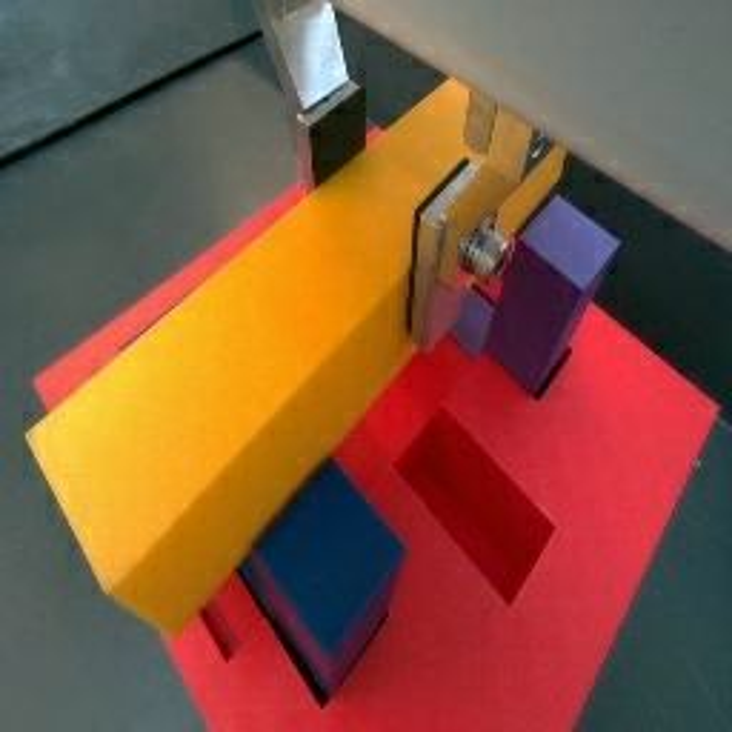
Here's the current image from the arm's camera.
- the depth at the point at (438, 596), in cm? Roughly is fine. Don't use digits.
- Seventeen centimetres.
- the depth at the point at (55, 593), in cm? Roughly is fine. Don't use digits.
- Twenty-one centimetres.
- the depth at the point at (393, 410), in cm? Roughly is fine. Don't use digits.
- Twenty-two centimetres.
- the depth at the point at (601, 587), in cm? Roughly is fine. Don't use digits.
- Seventeen centimetres.
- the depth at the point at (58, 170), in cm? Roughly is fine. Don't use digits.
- Thirty-five centimetres.
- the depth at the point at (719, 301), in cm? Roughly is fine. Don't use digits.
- Twenty-five centimetres.
